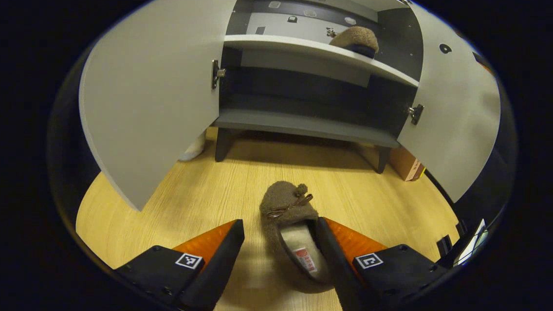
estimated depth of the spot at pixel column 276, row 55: 445 mm
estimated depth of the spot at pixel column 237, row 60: 401 mm
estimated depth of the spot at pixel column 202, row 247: 87 mm
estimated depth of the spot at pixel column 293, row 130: 320 mm
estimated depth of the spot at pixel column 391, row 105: 377 mm
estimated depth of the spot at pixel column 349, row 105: 583 mm
